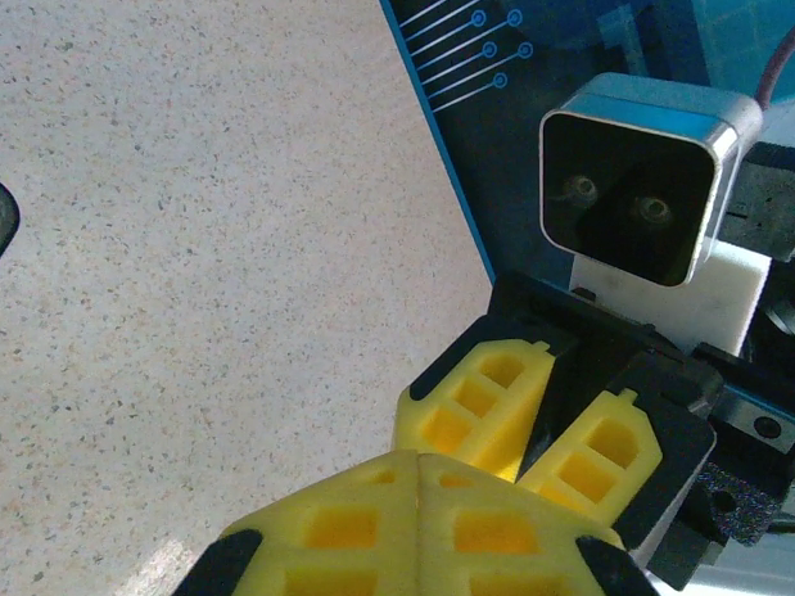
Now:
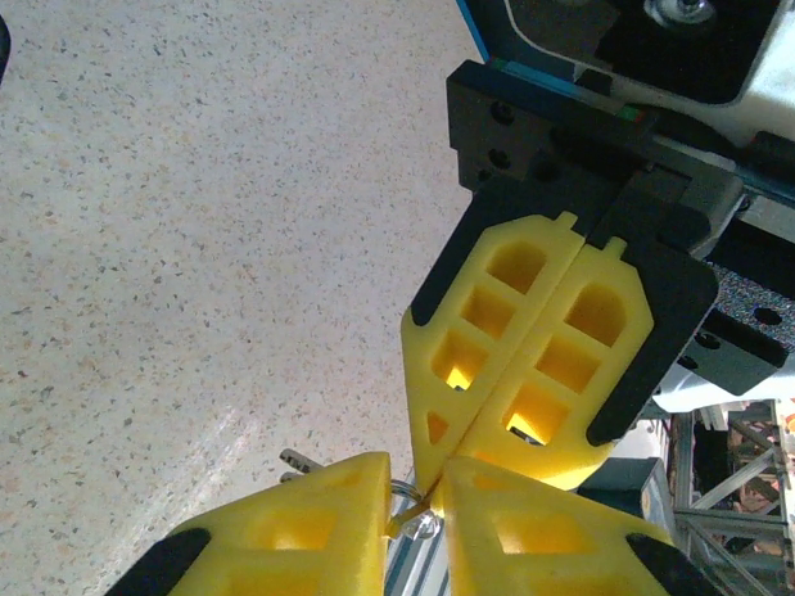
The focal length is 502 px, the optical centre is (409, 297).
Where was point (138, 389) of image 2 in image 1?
[59, 539]
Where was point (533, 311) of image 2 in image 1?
moved
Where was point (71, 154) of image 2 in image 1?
[54, 295]
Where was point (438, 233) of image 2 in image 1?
[404, 383]
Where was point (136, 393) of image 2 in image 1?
[57, 543]
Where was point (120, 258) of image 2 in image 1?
[76, 398]
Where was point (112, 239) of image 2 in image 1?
[73, 378]
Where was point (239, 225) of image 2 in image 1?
[205, 369]
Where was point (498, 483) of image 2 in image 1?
on the gripper
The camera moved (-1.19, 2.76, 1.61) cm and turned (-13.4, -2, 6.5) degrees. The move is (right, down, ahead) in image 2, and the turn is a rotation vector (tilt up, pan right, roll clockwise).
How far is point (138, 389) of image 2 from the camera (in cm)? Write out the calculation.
Match in image 1: (59, 539)
Lens distortion: small
Without the rotation = (59, 539) rotated by (13.4, 2, -6.5) degrees = (132, 436)
Shift in y = 436 - 389 = 47 px
Pixels from centre = 436 - 297 = 139 px
Depth = (focal length * move down - pixels from centre * move ahead) / shift = (502 * 2.76 - 139 * 1.61) / 47 = (1385.52 - 223.79) / 47 = 1161.73 / 47 = 24.7 cm
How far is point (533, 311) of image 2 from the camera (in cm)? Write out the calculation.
Match in image 1: it moved, so can't triangulate
Estimated depth: about 10.1 cm
